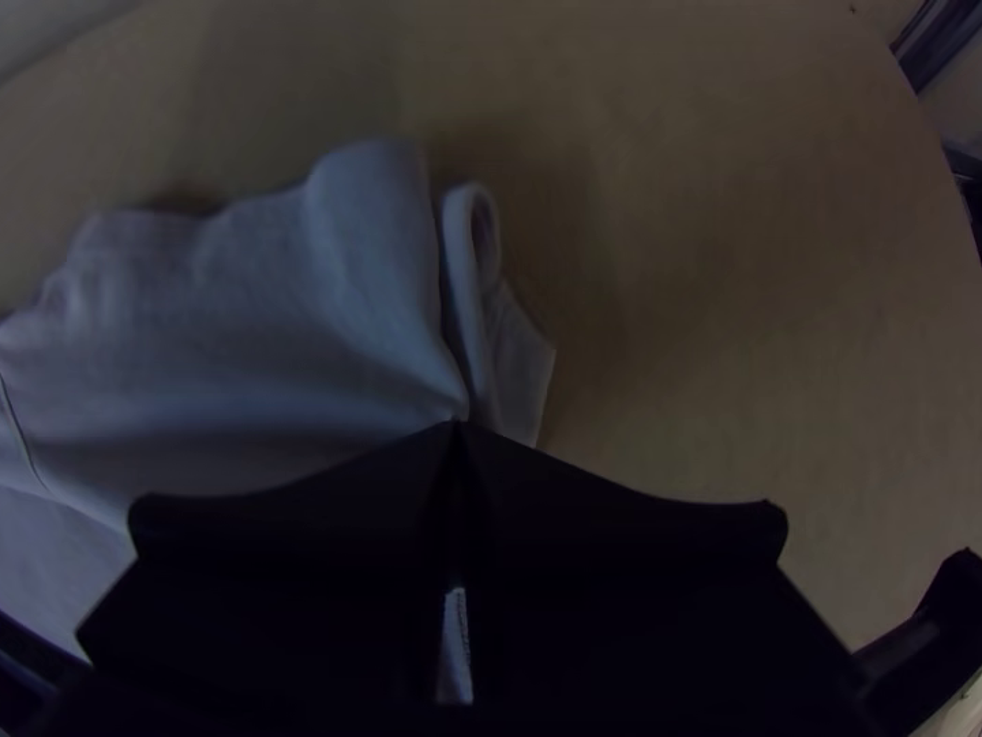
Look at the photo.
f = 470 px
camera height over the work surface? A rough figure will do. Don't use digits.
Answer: One hundred forty-six millimetres
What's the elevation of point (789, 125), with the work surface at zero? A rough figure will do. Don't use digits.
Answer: Zero millimetres
